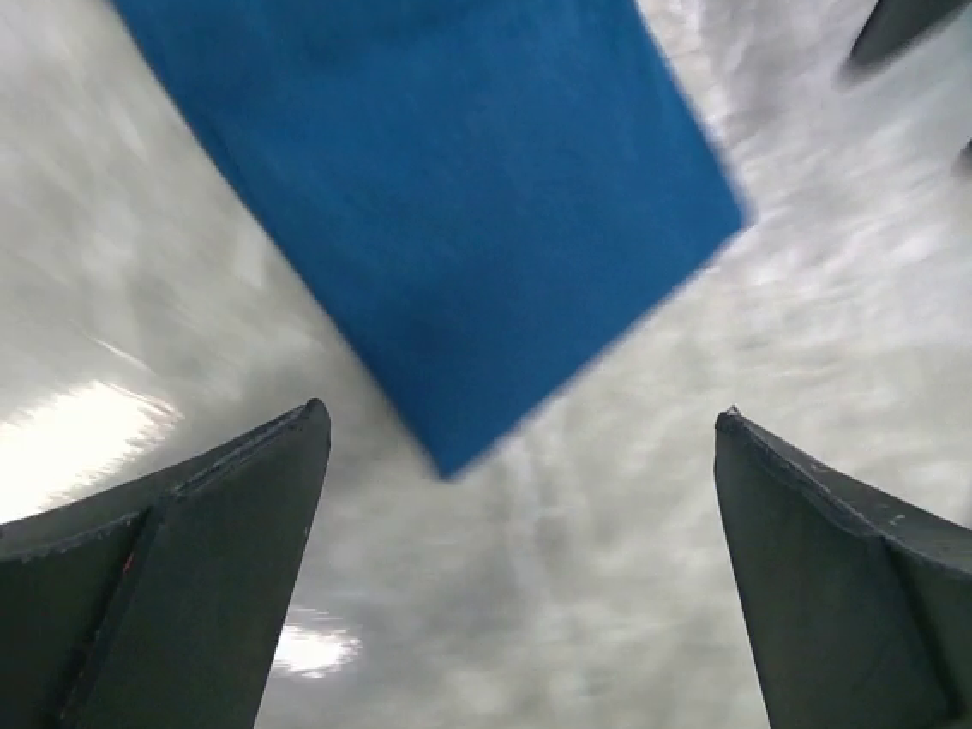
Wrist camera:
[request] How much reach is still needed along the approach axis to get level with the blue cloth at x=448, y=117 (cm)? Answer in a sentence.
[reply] In the gripper's forward direction, the gap from the tips to the blue cloth at x=448, y=117 measures 18.5 centimetres.
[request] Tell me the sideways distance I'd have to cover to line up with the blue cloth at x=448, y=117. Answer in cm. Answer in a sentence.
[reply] Laterally, the blue cloth at x=448, y=117 lies away from the gripper tips by 4.0 centimetres to the left.
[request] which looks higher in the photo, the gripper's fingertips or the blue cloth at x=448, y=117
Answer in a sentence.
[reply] In the photo, the blue cloth at x=448, y=117 appears higher than the gripper's fingertips.
